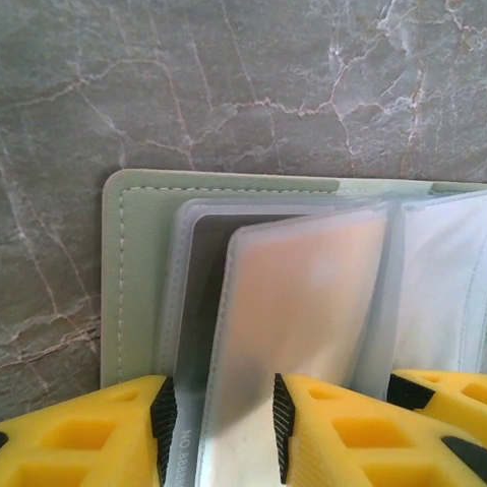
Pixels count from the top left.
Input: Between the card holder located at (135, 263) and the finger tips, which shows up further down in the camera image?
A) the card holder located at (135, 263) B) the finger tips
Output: B
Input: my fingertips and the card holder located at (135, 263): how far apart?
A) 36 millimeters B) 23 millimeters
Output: A
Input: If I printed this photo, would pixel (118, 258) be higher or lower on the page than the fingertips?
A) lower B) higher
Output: B
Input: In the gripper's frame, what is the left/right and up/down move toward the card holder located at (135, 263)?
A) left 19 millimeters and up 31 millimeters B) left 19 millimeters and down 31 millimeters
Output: A
